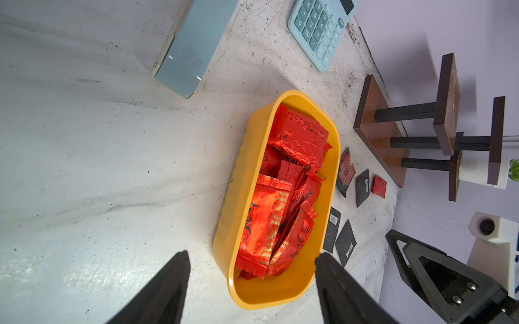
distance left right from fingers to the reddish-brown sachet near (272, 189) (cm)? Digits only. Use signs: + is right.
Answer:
2
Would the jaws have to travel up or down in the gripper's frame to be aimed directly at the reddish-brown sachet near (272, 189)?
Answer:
down
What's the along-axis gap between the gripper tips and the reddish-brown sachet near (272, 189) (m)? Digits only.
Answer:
0.11
